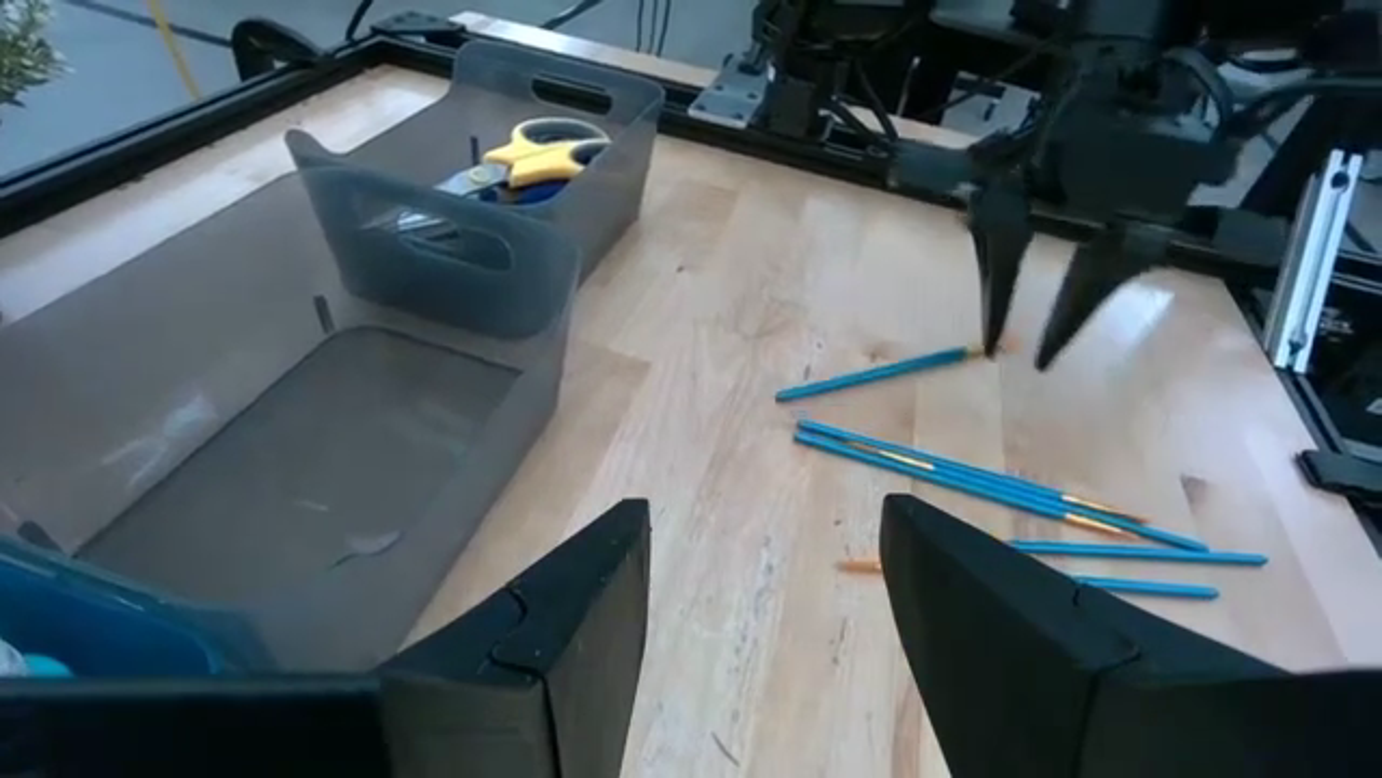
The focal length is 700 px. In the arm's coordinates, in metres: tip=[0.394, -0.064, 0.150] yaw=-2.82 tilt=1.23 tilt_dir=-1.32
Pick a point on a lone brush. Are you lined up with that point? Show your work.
Lone brush: pixel (877, 372)
Going straight down, the gripper lands: below the picture
Offset right in the picture ≈ 0.116 m
Offset up in the picture ≈ 0.232 m
Picture right, in the arm's axes = (cos(yaw), sin(yaw)) = (cos(-2.82), sin(-2.82)) = (-0.949, -0.316)
Picture up, in the arm's axes = (-sin(yaw), cos(yaw)) = (0.316, -0.949)
Move = offset right × picture right + offset up × picture up = 0.116 × (-0.949, -0.316) + 0.232 × (0.316, -0.949) = (-0.037, -0.257) m
Target = tip + move = (0.394, -0.064) + (-0.037, -0.257) = (0.357, -0.321) m
Distance to move = √((-0.037)² + (-0.257)²) = 0.260 m
Lined up (within 0.02 m)? 0.260 ≥ 0.02, so no
